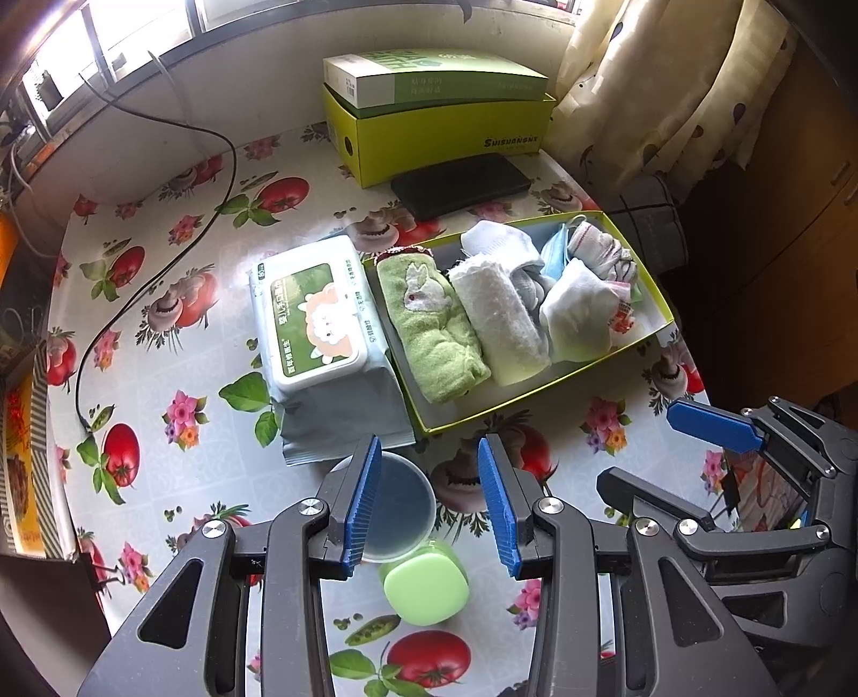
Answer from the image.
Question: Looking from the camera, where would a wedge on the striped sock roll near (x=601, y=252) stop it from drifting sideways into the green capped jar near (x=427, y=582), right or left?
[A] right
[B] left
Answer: B

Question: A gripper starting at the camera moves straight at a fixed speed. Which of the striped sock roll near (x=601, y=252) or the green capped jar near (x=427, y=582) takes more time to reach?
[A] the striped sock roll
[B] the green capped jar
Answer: A

